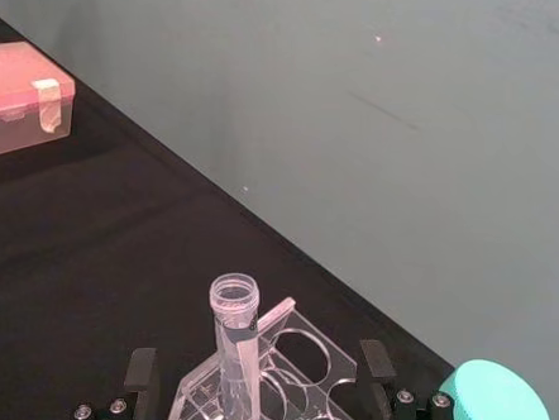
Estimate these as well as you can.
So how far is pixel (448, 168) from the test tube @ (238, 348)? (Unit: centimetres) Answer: around 54.0 centimetres
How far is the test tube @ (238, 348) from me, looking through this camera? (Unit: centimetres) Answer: around 19.5 centimetres
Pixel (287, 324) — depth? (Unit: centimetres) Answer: around 25.2 centimetres
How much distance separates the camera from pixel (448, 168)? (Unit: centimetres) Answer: around 66.9 centimetres
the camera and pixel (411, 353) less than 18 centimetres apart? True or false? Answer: false
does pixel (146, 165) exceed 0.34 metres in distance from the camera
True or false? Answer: true
